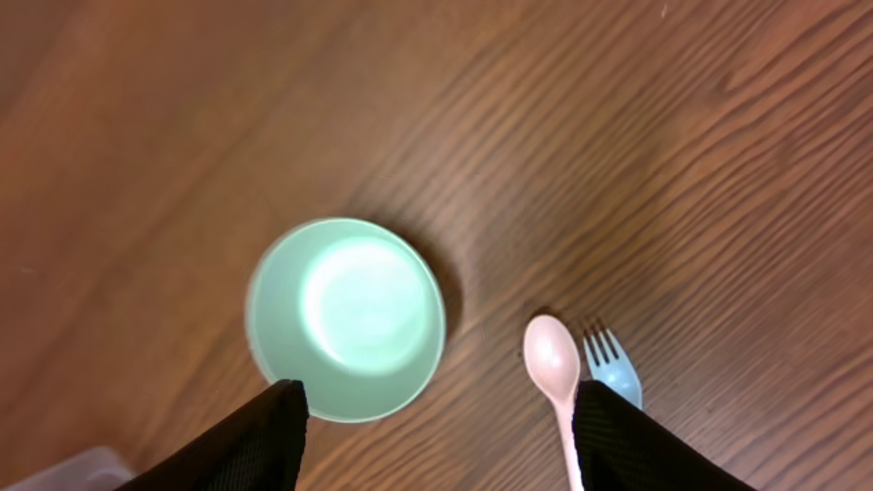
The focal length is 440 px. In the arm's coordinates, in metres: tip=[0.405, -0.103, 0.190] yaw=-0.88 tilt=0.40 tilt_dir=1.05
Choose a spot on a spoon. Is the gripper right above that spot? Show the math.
Spoon: pixel (553, 363)
Spot straight below the gripper: (479, 280)
Error right in the image ≈ 0.047 m
Error up in the image ≈ -0.048 m
Image right, in the arm's axes = (cos(yaw), sin(yaw)) = (cos(-0.88), sin(-0.88)) = (0.637, -0.771)
Image up, in the arm's axes = (-sin(yaw), cos(yaw)) = (0.771, 0.637)
Move = error right × image right + error up × image up = 0.047 × (0.637, -0.771) + (-0.048) × (0.771, 0.637) = (-0.007, -0.067) m
Target = tip + move = (0.405, -0.103) + (-0.007, -0.067) = (0.398, -0.170) m
Length of the move = √((-0.007)² + (-0.067)²) = 0.067 m
Lined up (within 0.02 m)? 0.067 ≥ 0.02, so no
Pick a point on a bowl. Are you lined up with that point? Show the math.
Bowl: pixel (344, 304)
Spot straight below the gripper: (479, 280)
Error right in the image ≈ -0.093 m
Error up in the image ≈ -0.019 m
Image right, in the arm's axes = (cos(yaw), sin(yaw)) = (cos(-0.88), sin(-0.88)) = (0.637, -0.771)
Image up, in the arm's axes = (-sin(yaw), cos(yaw)) = (0.771, 0.637)
Move = error right × image right + error up × image up = -0.093 × (0.637, -0.771) + (-0.019) × (0.771, 0.637) = (-0.074, 0.060) m
Target = tip + move = (0.405, -0.103) + (-0.074, 0.060) = (0.331, -0.043) m
Length of the move = √((-0.074)² + 0.060²) = 0.095 m
Lined up (within 0.02 m)? 0.095 ≥ 0.02, so no
